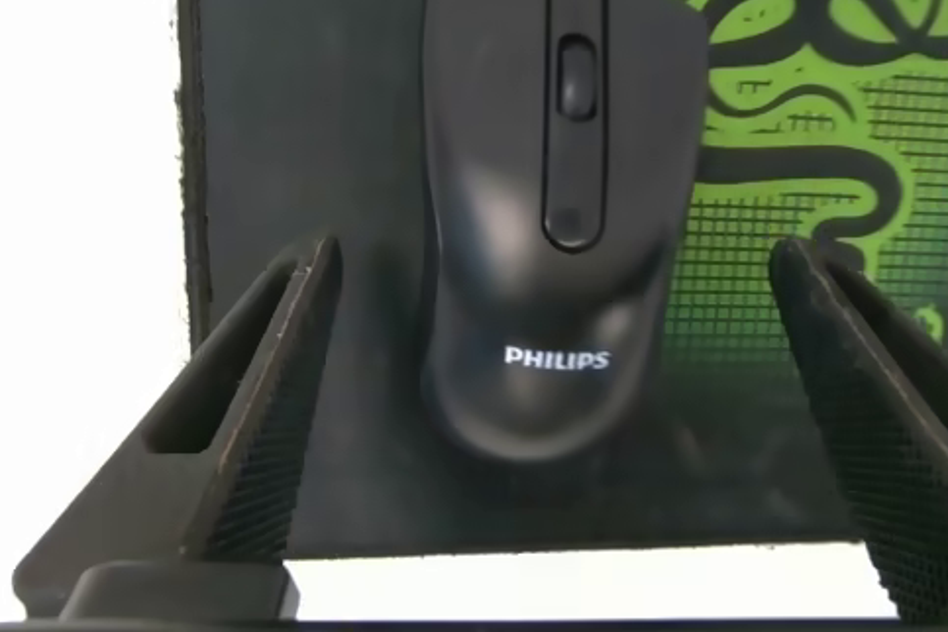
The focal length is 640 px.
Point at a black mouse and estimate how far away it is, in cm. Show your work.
Position in the image: (564, 52)
Edges: (430, 214), (684, 214)
Apparent size = 684 - 430 = 254 px
Physical size ≈ 4.9 cm
Distance from the camera = focal length * physical size / apparent size = 640 * 4.9 / 254 = 12.3 cm
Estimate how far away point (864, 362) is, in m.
0.093
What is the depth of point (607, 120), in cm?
11.9
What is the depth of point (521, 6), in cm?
11.9
